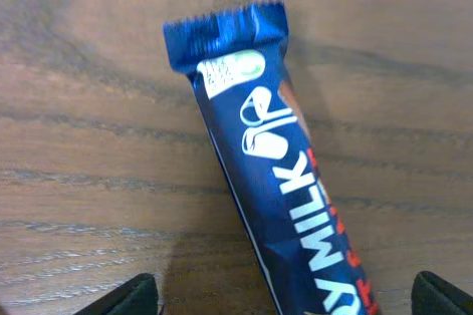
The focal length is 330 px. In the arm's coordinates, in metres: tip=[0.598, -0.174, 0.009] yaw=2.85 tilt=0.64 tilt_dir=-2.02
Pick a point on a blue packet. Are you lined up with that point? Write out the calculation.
Blue packet: pixel (226, 45)
Where the gripper would land, going straight down: (279, 298)
Error right in the picture: about -0.018 m
Error up in the picture: about 0.074 m
Picture right, in the arm's axes = (cos(yaw), sin(yaw)) = (cos(2.85), sin(2.85)) = (-0.958, 0.287)
Picture up, in the arm's axes = (-sin(yaw), cos(yaw)) = (-0.287, -0.958)
Move = error right * picture right + error up * picture up = -0.018 * (-0.958, 0.287) + 0.074 * (-0.287, -0.958) = (-0.004, -0.076) m
New position = tip + move = (0.598, -0.174) + (-0.004, -0.076) = (0.594, -0.250) m
Distance to move = sqrt((-0.004)^2 + (-0.076)^2) = 0.076 m
Lined up (within 0.02 m)? 0.076 >= 0.02, so no
